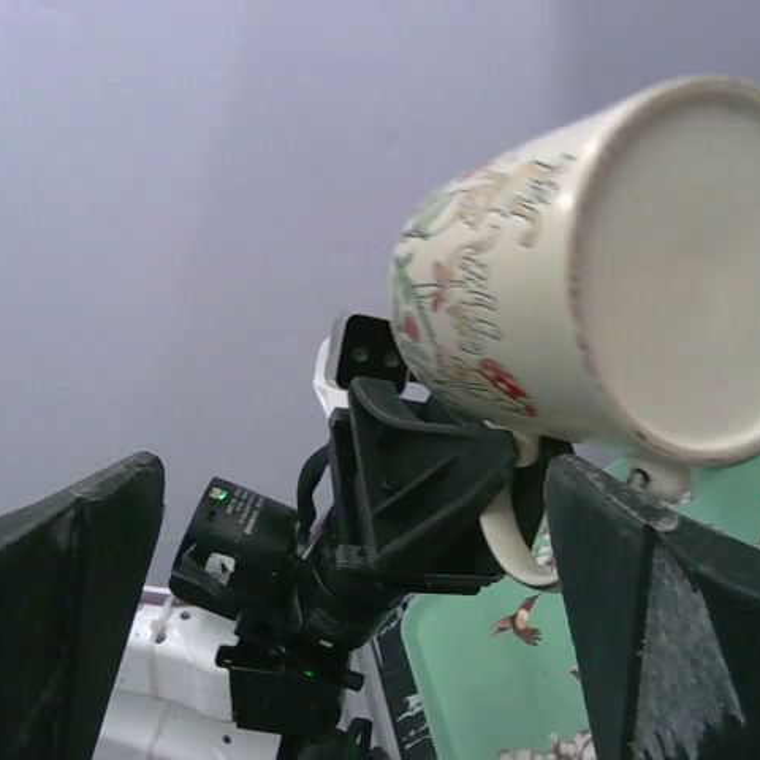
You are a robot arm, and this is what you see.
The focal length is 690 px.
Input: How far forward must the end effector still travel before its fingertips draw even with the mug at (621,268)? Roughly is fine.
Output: About 5 centimetres.
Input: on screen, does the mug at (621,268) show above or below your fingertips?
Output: Above.
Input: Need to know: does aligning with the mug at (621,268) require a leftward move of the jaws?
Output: No.
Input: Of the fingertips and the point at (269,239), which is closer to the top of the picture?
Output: The point at (269,239).
